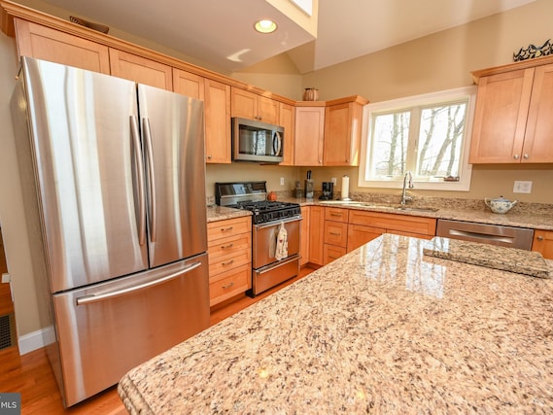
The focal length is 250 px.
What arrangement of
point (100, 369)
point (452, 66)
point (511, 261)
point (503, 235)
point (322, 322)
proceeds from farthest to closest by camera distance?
point (452, 66), point (503, 235), point (100, 369), point (511, 261), point (322, 322)

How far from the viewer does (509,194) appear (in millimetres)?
2506

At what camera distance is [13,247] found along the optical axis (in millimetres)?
1647

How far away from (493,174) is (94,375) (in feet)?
11.8

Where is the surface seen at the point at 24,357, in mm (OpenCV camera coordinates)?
(-1794, 1065, 1675)

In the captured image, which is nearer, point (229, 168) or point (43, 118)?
point (43, 118)

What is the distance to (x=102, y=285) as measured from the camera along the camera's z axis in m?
1.30

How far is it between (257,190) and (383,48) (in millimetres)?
2294

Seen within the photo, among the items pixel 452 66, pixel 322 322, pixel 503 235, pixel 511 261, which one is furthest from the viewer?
pixel 452 66

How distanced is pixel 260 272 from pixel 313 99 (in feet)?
7.78

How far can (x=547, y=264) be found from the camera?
40.9 inches

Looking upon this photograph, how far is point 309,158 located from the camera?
3395mm

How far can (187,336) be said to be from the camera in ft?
5.79

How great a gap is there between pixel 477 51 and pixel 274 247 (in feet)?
9.14

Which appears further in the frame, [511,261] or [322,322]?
[511,261]

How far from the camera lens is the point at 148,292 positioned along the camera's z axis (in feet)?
4.86

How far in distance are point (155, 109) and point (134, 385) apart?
4.70ft

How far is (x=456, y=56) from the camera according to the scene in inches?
104

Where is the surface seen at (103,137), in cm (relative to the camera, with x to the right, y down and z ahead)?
(-91, -37, 125)

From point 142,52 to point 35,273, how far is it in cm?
180

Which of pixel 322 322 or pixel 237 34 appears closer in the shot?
pixel 322 322

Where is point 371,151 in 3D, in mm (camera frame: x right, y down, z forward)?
(1258, -752, 3394)

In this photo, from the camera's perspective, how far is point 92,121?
47.9 inches
